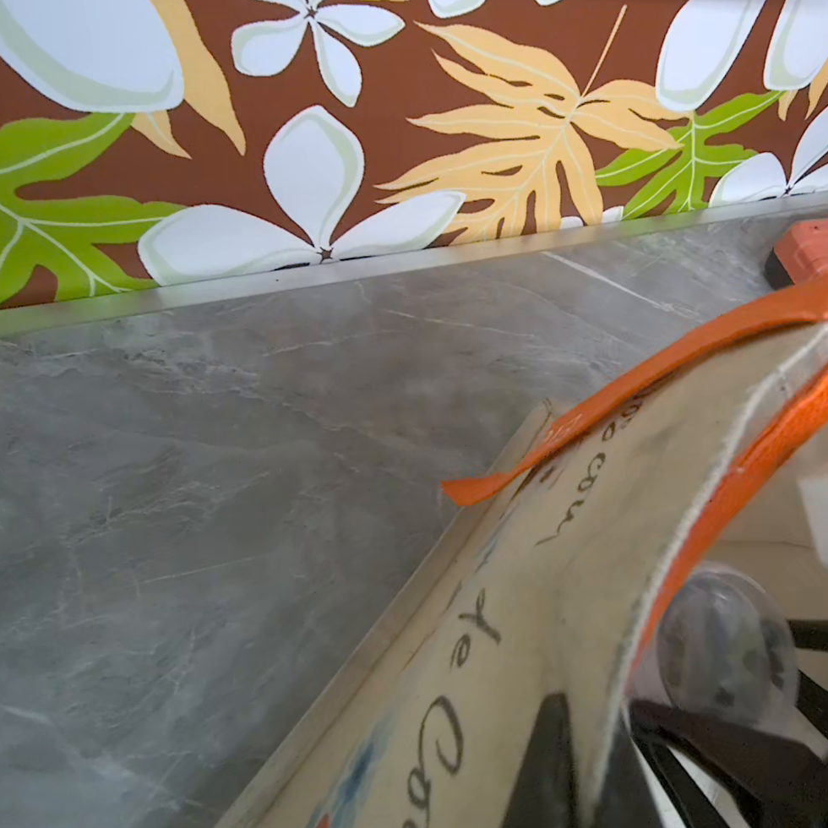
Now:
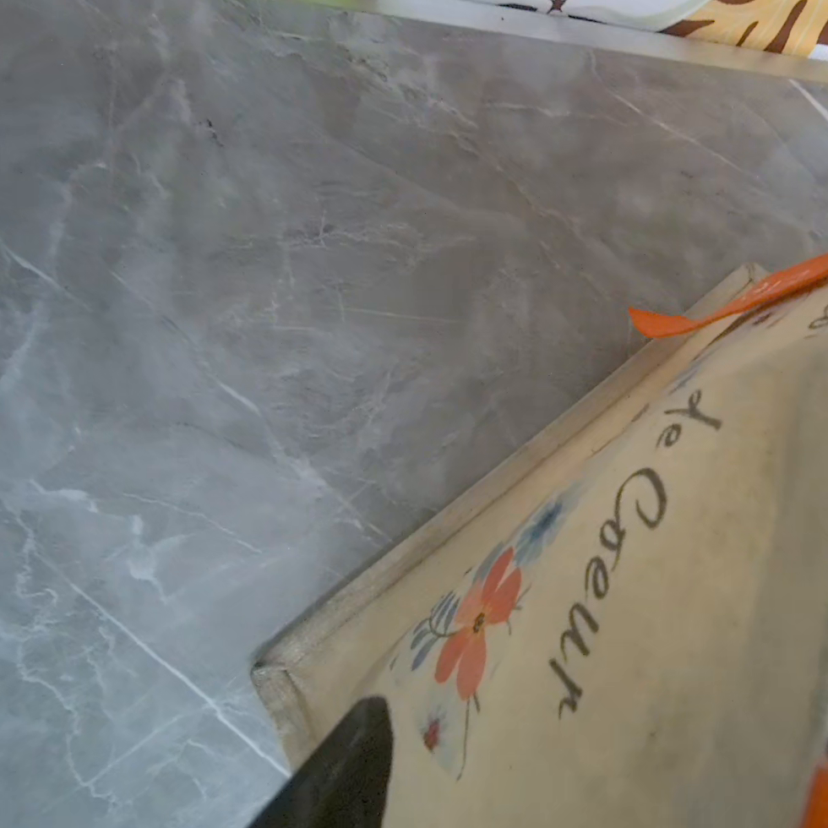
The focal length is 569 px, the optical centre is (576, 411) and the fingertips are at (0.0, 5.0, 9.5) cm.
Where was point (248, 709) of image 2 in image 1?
out of view
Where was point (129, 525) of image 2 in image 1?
out of view
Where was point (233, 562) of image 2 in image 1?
out of view
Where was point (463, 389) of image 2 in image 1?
[276, 620]
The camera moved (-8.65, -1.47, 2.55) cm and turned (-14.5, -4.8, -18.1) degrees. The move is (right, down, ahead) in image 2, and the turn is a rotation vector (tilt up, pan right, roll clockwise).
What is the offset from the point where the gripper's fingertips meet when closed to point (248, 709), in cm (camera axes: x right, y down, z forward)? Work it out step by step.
Match in image 1: out of view, so can't triangulate
Depth: about 24.7 cm
Right of the camera: about -14.3 cm
Down from the camera: about 12.1 cm
From the fingertips = (right, down, depth) - fingertips = (-14.3, 12.1, 24.7) - (0.0, 5.0, 9.5) = (-14.3, 7.1, 15.2) cm
Would closing now pinch that exact spot? no
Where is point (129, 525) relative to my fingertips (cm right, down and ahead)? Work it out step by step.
Match in image 1: out of view, so can't triangulate
Depth: about 24.8 cm
Right of the camera: about -19.5 cm
Down from the camera: about 4.6 cm
From the fingertips = (right, down, depth) - fingertips = (-19.5, 4.6, 24.8) - (0.0, 5.0, 9.5) = (-19.5, -0.4, 15.3) cm
Would closing now pinch that exact spot? no
